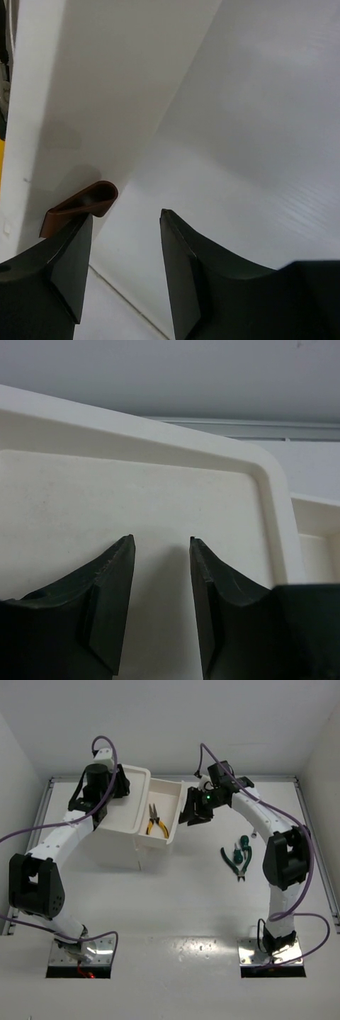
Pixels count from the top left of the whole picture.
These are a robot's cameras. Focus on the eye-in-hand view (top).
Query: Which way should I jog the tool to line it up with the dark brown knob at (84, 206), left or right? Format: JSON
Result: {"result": "left"}
